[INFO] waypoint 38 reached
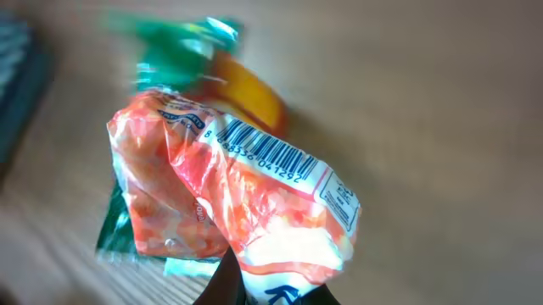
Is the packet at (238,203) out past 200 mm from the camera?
nope

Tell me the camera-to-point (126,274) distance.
325 mm

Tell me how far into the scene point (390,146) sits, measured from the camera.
254 mm

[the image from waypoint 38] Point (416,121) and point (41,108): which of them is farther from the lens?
point (41,108)

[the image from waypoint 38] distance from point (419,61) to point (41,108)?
541 mm

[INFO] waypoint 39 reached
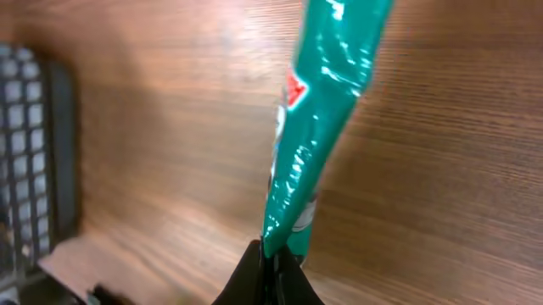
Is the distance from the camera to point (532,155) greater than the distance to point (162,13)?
nope

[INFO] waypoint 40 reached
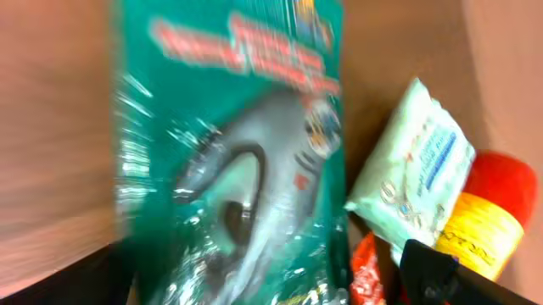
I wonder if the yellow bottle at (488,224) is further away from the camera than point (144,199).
yep

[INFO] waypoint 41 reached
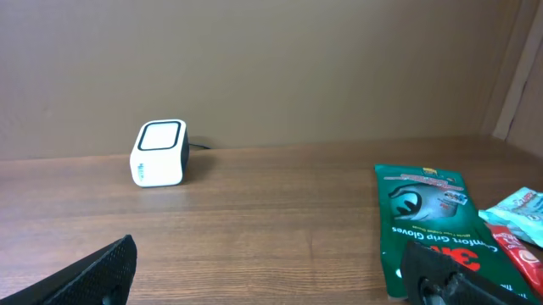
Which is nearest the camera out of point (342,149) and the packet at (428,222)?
the packet at (428,222)

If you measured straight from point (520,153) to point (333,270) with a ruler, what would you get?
508 mm

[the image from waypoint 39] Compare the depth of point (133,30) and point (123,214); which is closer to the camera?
point (133,30)

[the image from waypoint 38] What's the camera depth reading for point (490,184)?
223 mm

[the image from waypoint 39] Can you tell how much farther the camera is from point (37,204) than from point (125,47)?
67 mm

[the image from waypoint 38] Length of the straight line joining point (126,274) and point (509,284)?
374 mm

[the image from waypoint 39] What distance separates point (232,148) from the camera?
289 mm

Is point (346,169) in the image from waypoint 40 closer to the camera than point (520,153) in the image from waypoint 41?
yep

